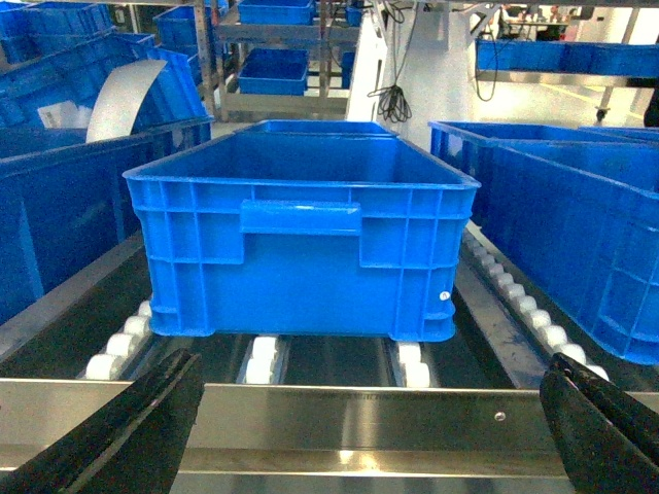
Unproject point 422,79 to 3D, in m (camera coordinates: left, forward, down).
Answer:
(-0.311, 1.494, -0.645)

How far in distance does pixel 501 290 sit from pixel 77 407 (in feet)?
1.709

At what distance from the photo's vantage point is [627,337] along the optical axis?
0.398 metres

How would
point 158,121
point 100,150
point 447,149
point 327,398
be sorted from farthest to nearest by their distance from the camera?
point 447,149
point 158,121
point 100,150
point 327,398

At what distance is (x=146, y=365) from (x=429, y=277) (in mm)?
297

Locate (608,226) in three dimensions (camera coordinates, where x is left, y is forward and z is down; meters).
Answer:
(-0.277, 0.420, -0.031)

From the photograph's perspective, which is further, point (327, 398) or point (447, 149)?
point (447, 149)

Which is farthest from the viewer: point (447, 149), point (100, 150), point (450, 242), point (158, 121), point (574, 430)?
point (447, 149)

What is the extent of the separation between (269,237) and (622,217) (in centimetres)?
33.9

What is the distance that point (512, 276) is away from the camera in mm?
652

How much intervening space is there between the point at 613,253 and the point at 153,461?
45.8 cm

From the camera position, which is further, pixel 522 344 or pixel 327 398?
pixel 522 344

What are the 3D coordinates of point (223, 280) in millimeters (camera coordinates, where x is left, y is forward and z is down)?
(108, 400, 22)

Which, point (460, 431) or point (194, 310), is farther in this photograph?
point (194, 310)

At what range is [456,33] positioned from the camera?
145.6 cm

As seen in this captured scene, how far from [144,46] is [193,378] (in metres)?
0.950

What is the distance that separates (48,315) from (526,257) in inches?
23.88

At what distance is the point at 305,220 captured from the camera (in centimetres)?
35.7

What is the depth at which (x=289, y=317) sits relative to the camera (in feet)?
1.373

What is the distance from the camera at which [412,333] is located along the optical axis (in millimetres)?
423

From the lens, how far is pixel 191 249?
0.385 meters

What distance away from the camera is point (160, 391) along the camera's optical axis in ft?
0.285

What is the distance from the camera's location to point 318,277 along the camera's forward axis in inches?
15.67
